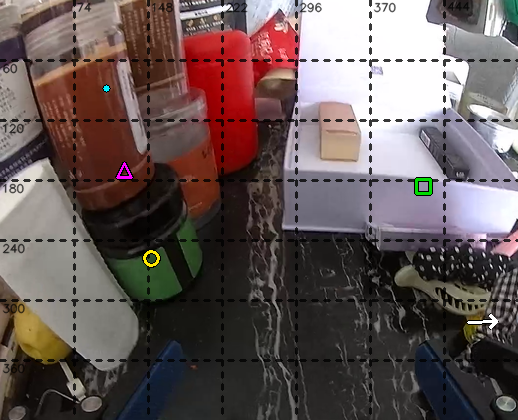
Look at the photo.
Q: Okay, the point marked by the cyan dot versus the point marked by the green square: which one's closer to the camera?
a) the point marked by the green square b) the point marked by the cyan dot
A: b
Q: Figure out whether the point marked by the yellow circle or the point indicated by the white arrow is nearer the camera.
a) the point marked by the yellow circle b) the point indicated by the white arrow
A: b
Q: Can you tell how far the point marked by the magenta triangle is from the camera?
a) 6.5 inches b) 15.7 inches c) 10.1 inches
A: a
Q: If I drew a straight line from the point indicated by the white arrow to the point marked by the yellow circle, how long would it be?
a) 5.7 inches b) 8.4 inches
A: b
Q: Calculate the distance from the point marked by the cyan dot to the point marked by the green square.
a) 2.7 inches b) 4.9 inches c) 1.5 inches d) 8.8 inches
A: d
